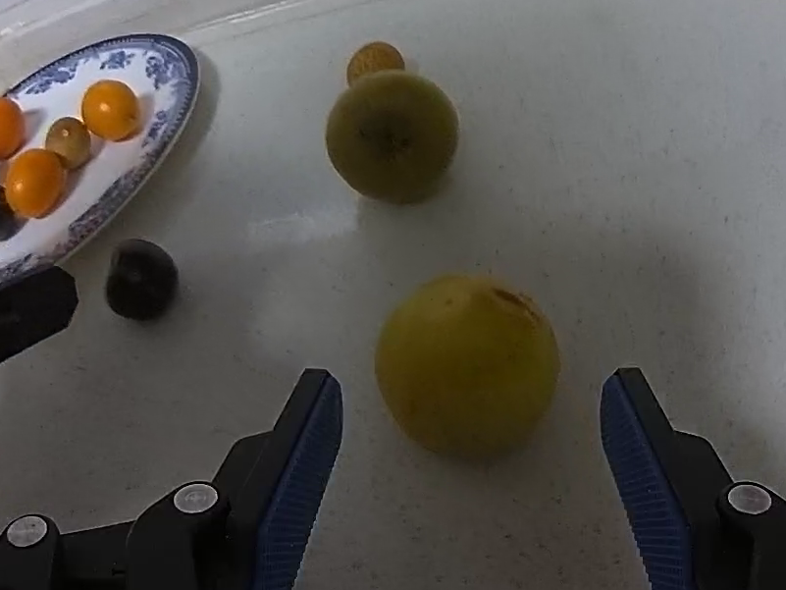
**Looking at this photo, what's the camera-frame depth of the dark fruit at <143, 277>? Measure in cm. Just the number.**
19.1

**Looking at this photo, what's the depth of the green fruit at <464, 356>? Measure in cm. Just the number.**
13.6

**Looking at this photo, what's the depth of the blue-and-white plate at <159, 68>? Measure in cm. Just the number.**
30.8

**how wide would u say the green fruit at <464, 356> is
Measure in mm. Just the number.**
45

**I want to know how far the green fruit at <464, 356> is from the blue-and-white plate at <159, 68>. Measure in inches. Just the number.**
10.8

